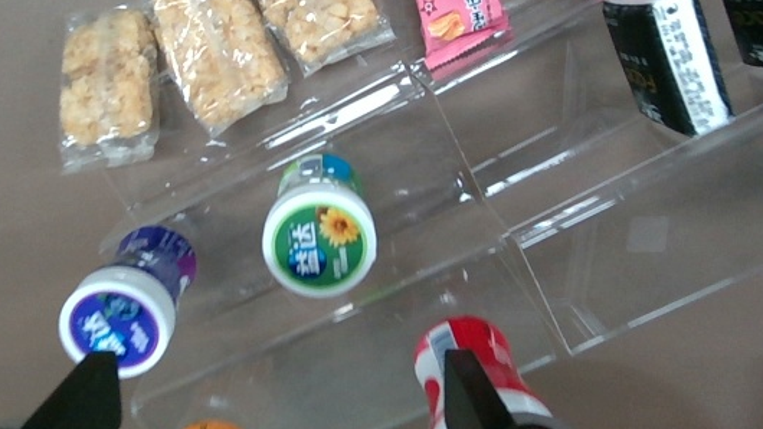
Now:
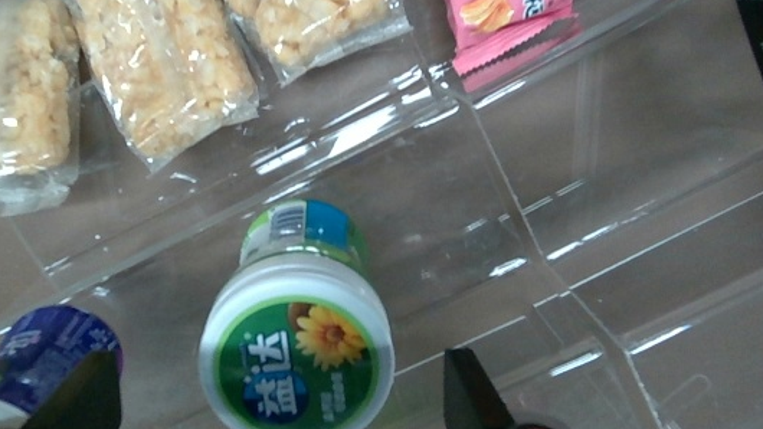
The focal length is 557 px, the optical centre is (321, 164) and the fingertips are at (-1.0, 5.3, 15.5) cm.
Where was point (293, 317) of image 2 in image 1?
[318, 214]
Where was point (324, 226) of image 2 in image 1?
[335, 168]
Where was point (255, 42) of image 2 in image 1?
[285, 45]
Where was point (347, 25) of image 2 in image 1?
[350, 35]
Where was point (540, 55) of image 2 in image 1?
[485, 55]
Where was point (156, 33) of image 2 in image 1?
[215, 39]
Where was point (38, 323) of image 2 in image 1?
[144, 235]
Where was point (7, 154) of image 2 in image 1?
[112, 123]
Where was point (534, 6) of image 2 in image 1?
[479, 23]
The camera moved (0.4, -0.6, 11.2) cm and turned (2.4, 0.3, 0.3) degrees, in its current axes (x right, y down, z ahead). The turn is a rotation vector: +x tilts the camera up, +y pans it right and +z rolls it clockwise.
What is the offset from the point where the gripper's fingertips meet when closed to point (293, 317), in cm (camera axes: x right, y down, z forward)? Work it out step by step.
Same point in image 1: (318, 214)
Lens distortion: small
With the camera's turn undone = (318, 214) rotated by (-2.4, -0.3, -0.3) degrees = (315, 238)
Parallax in y = 238 − 317 = -79 px
Pixels from centre = 238 − 164 = 74 px
Depth = (focal length × move down − pixels from centre × move ahead) ÷ parallax = (557 × (-0.6) − 74 × 11.2) ÷ (-79) = (-334.2 − 828.8) ÷ (-79) = -1163 ÷ (-79) = 14.7 cm
Right of the camera = (x − centre x) × depth ÷ focal length = (293 − 321) × 14.7 ÷ 557 = -0.7 cm
Down from the camera = (y − centre y) × depth ÷ focal length = (317 − 164) × 14.7 ÷ 557 = 4.0 cm
From the fingertips = (right, down, depth) − fingertips = (-0.7, 4.0, 14.7) − (-1.0, 5.3, 15.5) = (0.3, -1.3, -0.8) cm
Between the fingers? maybe
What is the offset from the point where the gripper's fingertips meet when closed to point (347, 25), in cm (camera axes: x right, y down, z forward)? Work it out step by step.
Same point in image 1: (350, 35)
Lens distortion: small
With the camera's turn undone = (350, 35) rotated by (-2.4, -0.3, -0.3) degrees = (346, 59)
Parallax in y = 59 − 25 = 34 px
Pixels from centre = 59 − 164 = -105 px
Depth = (focal length × move down − pixels from centre × move ahead) ÷ parallax = (557 × (-0.6) − (-105) × 11.2) ÷ 34 = (-334.2 − (-1176)) ÷ 34 = 841.8 ÷ 34 = 24.8 cm
Right of the camera = (x − centre x) × depth ÷ focal length = (347 − 321) × 24.8 ÷ 557 = 1.2 cm
Down from the camera = (y − centre y) × depth ÷ focal length = (25 − 164) × 24.8 ÷ 557 = -6.2 cm
From the fingertips = (right, down, depth) − fingertips = (1.2, -6.2, 24.8) − (-1.0, 5.3, 15.5) = (2.2, -11.5, 9.3) cm
Between the fingers? no
